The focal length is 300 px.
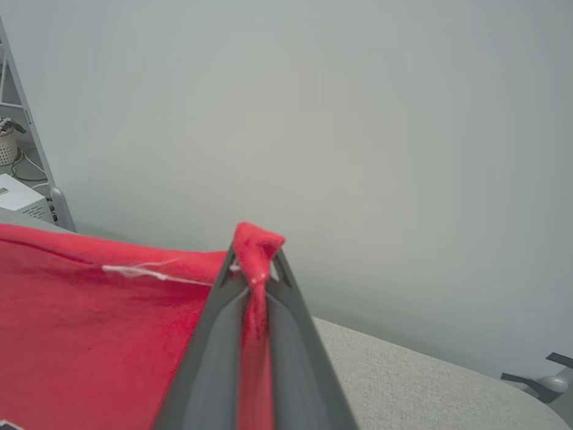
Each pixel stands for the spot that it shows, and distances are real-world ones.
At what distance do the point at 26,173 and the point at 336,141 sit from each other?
1.529 meters

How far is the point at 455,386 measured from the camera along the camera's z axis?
388 millimetres

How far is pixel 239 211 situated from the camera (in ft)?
1.910

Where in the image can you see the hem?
(253, 239)

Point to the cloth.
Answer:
[5,300]

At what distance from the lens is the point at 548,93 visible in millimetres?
352

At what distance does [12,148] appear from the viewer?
1249mm

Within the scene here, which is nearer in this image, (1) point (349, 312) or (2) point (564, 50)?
(2) point (564, 50)

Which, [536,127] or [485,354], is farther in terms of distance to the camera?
[485,354]

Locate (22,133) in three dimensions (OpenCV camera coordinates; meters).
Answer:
(-1.388, -0.432, 1.392)

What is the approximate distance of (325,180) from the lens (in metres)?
0.490

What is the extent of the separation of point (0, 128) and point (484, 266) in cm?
178.1

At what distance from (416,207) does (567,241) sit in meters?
0.186

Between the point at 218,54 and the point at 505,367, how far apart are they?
716 mm

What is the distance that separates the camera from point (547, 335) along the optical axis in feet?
1.689

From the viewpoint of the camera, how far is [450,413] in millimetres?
352

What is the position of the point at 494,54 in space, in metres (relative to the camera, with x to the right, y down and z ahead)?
(0.222, -0.173, 0.348)

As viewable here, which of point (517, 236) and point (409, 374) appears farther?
point (517, 236)

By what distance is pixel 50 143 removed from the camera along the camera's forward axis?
678 mm
